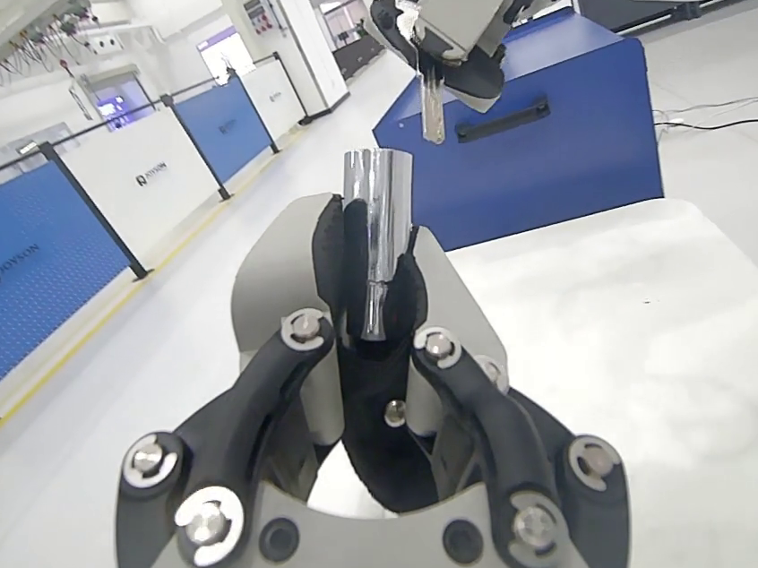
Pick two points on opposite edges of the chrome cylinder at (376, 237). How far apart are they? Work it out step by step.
Physical size: about 5.1 cm
Edges: (375, 340), (378, 148)
Size in pixels = sqrt((378 - 375)^2 + (340 - 148)^2) = 192 px
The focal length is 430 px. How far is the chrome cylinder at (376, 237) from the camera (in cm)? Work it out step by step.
Distance = focal length * physical size / size in pixels = 430 * 5.1 / 192 = 11.4 cm
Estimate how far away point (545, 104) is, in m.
0.607
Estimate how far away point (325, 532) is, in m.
0.059
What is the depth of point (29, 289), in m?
2.698
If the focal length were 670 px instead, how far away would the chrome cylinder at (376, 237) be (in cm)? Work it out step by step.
Distance = focal length * physical size / size in pixels = 670 * 5.1 / 192 = 17.8 cm
